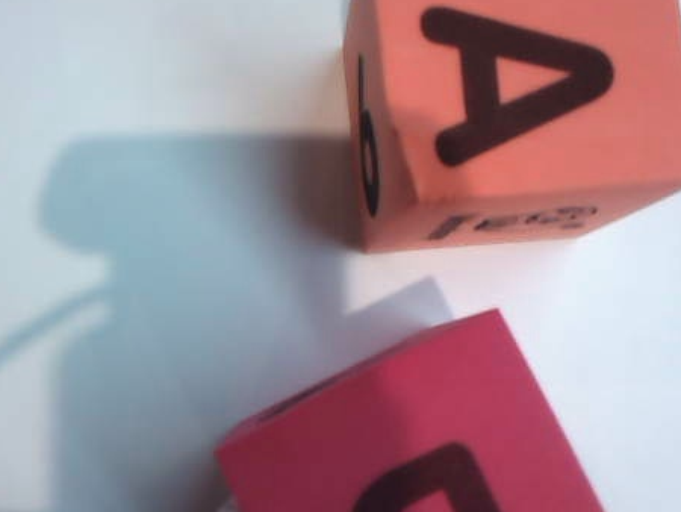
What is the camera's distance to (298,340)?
0.508 ft

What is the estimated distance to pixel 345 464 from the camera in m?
0.098

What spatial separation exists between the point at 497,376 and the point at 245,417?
2.70 inches

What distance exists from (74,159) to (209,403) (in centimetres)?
6.4

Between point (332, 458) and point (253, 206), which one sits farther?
point (253, 206)

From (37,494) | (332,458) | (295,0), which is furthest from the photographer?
(295,0)

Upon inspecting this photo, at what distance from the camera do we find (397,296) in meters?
0.158

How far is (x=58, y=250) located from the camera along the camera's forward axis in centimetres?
15.5

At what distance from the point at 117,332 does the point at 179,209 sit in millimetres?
31

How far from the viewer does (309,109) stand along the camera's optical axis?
0.163 meters

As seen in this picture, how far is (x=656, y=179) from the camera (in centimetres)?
10.9

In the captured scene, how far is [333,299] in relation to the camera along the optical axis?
15.7 cm

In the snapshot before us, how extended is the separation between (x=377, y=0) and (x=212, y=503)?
0.107m

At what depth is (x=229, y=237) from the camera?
158 mm

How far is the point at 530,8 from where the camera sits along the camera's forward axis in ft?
0.372

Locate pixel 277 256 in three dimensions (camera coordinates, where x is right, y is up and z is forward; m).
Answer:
(-0.014, 0.000, 0.158)

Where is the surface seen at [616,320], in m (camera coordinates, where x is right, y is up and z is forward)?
(0.063, -0.015, 0.160)

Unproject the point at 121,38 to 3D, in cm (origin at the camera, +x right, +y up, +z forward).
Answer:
(-5.2, 5.1, 16.3)

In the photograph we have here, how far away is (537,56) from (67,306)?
110mm

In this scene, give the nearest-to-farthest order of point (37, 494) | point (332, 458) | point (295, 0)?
point (332, 458) → point (37, 494) → point (295, 0)

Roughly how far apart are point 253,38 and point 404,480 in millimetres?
111

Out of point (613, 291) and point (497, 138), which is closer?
point (497, 138)
